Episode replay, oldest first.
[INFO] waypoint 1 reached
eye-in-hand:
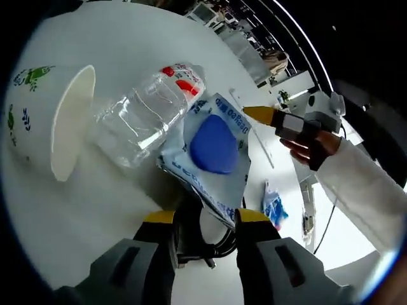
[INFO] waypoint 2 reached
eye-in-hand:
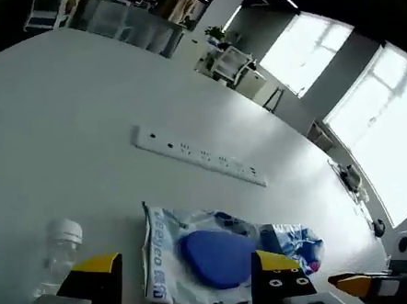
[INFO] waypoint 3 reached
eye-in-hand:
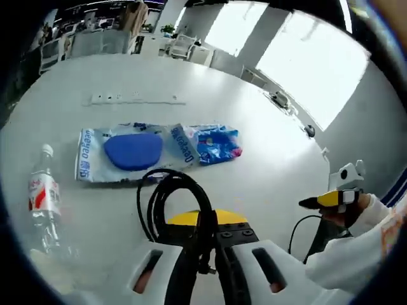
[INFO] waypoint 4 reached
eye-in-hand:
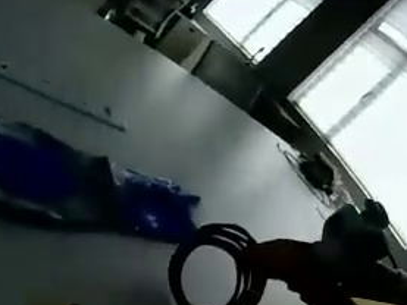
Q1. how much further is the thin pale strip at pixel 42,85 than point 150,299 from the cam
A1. approximately 125 millimetres

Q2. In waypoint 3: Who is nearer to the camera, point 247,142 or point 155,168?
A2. point 155,168

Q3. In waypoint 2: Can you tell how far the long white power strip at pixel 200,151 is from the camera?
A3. approximately 364 millimetres

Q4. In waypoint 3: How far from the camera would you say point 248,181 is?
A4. approximately 293 millimetres

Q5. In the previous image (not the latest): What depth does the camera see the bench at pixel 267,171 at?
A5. approximately 354 millimetres

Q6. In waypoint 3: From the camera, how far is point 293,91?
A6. approximately 1811 millimetres

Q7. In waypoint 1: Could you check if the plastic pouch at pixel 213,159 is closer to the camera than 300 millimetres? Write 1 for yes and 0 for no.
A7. 1

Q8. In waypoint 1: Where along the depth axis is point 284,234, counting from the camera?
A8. approximately 376 millimetres

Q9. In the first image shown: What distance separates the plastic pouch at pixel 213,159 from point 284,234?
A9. approximately 473 millimetres

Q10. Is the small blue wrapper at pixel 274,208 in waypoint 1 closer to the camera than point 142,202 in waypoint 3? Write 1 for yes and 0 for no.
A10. 0

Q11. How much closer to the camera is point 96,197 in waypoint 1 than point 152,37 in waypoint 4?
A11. 3275 millimetres

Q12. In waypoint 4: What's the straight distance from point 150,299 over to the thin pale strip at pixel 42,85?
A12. approximately 339 millimetres

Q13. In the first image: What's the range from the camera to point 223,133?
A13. approximately 203 millimetres

